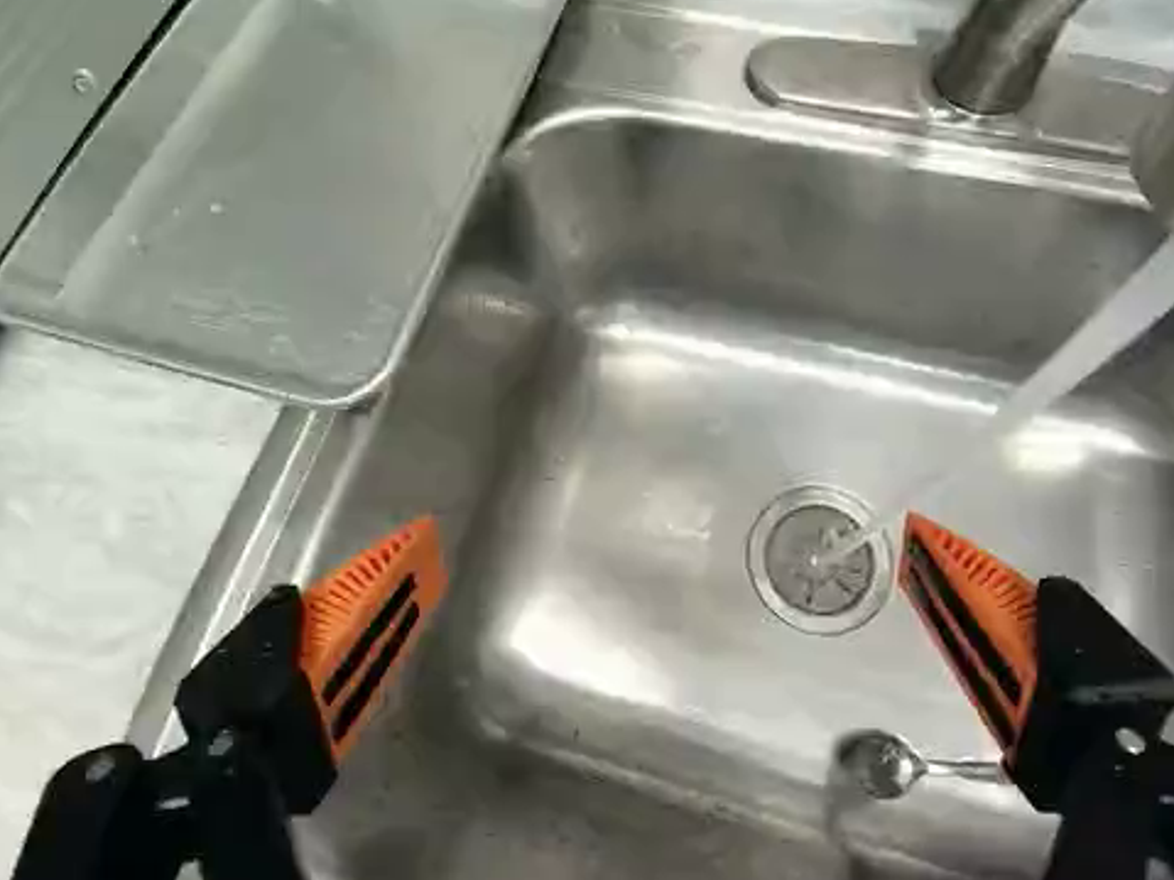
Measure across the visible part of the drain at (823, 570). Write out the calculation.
Real size ≈ 11.6 cm
Opposite edges: (777, 497), (859, 627)
Size in the image = √((859 - 777)² + (627 - 497)²) = 154 px
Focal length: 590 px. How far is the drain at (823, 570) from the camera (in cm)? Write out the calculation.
Distance from the camera = focal length · real size / size in the image = 590 · 11.6 / 154 = 44.4 cm
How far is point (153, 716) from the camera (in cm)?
24.6
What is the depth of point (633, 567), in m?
0.465
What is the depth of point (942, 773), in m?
0.412
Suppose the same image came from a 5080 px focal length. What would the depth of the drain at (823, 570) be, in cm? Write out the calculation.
Distance from the camera = focal length · real size / size in the image = 5080 · 11.6 / 154 = 382.6 cm
